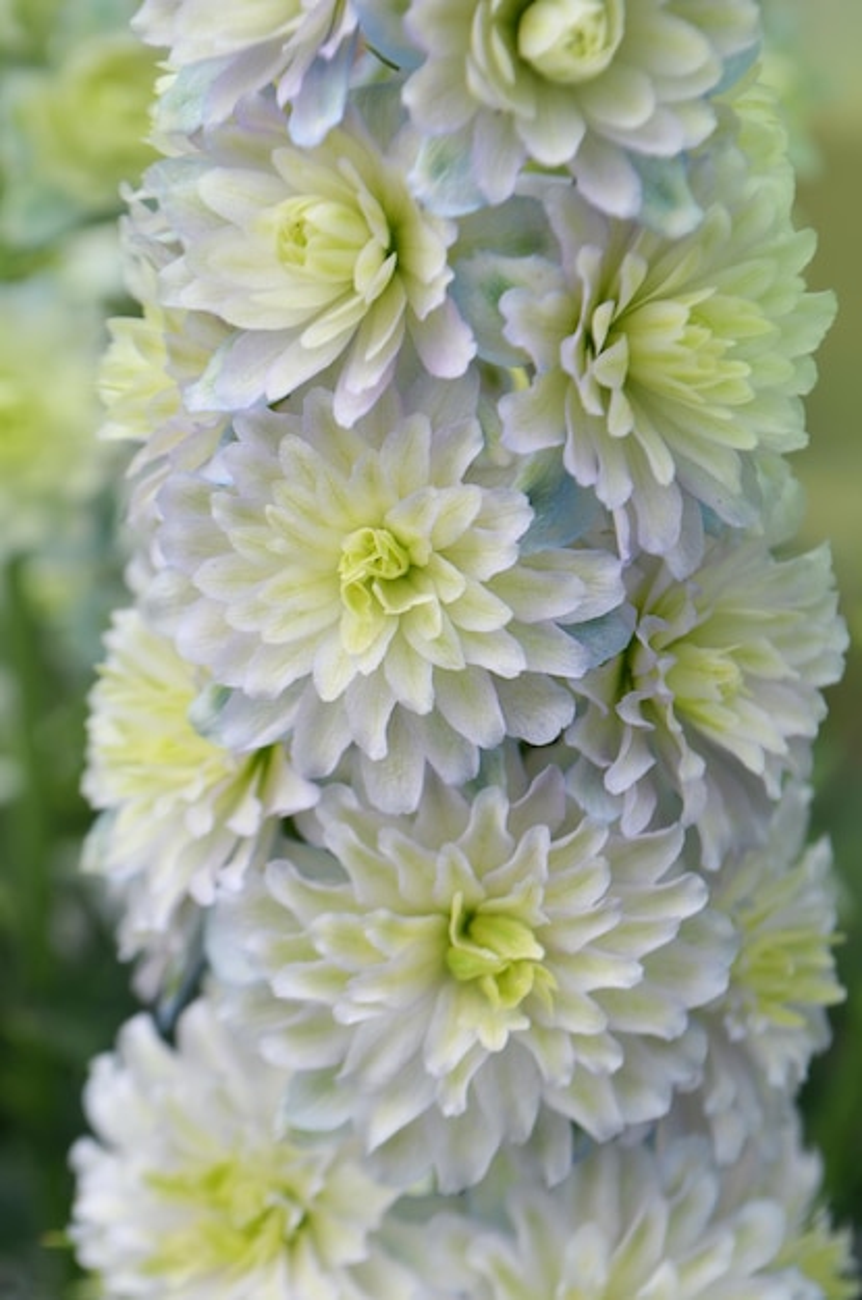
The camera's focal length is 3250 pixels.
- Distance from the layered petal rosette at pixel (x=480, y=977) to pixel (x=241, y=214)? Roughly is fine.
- About 0.10 m
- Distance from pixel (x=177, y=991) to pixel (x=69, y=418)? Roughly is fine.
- About 0.15 m
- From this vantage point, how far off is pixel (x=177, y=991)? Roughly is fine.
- About 0.45 m
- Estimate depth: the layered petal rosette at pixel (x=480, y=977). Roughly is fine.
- About 0.40 m
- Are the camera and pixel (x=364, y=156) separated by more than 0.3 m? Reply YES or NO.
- YES
